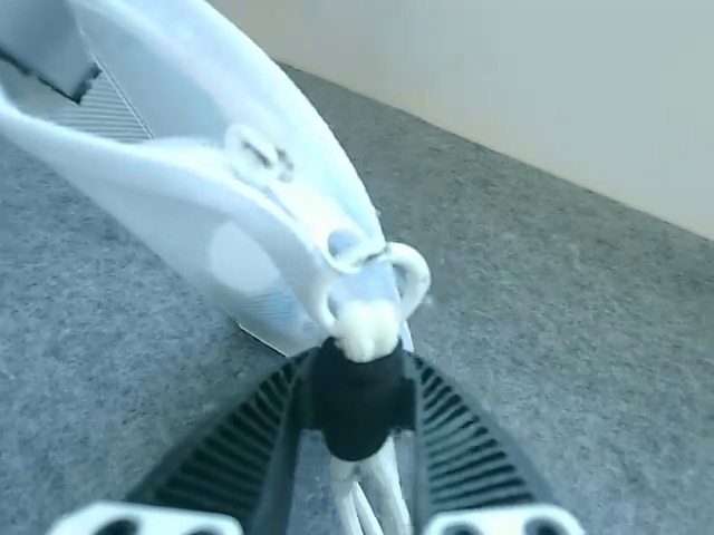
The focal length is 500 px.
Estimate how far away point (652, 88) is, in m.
0.397
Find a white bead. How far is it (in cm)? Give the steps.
Location: (363, 327)
Opposite edges: (334, 333), (398, 330)
Span in pixels = sqrt((398 - 334)^2 + (333 - 330)^2) = 64 px
True span ≈ 1.5 cm
Distance = focal length * true span / span in pixels = 500 * 1.5 / 64 = 11.7 cm
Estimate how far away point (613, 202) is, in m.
0.449
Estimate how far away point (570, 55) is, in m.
0.423
